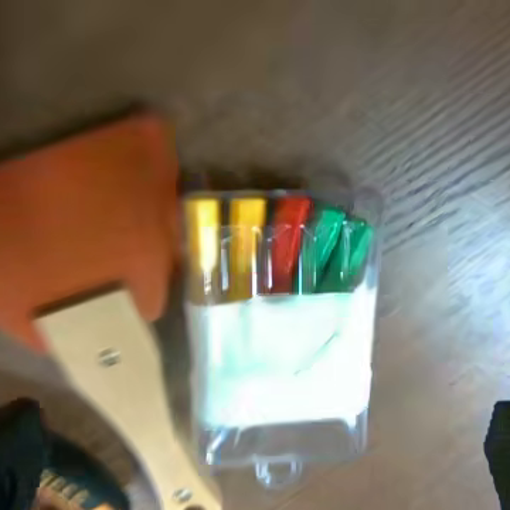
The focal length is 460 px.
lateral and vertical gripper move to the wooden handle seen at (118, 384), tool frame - left: 6.1 centimetres and down: 5.9 centimetres
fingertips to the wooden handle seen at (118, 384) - 11.7 centimetres
